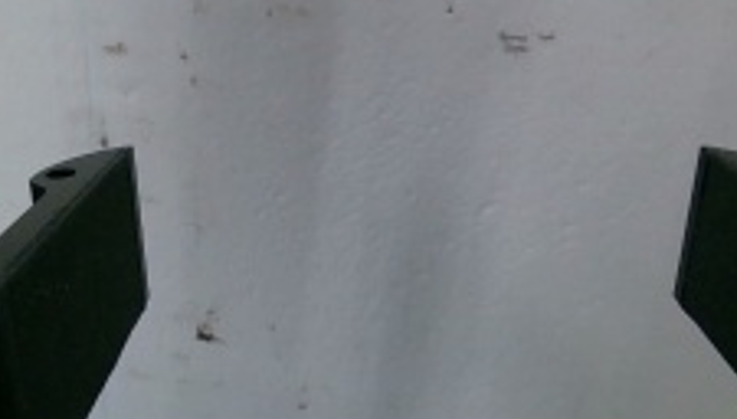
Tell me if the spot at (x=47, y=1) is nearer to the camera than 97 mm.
no
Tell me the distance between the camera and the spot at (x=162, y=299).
252 mm
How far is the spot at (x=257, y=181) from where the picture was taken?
234 mm
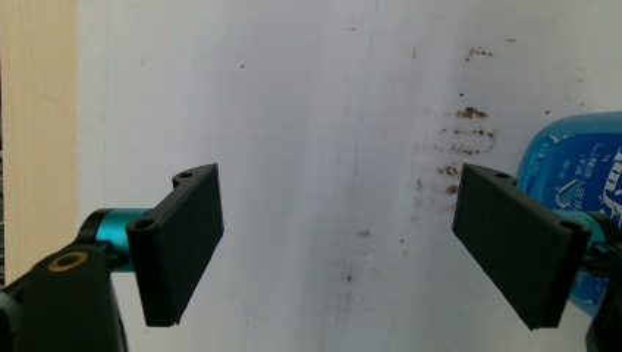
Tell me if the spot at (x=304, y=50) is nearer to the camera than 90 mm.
no
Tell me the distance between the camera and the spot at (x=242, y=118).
206 mm
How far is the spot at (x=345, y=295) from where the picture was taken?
209 mm
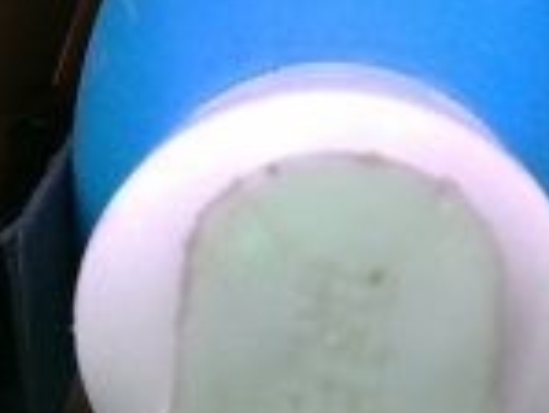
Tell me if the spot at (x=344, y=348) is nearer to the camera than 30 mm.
no
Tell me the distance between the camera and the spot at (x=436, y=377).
65 mm
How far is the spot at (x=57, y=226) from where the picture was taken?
87 mm
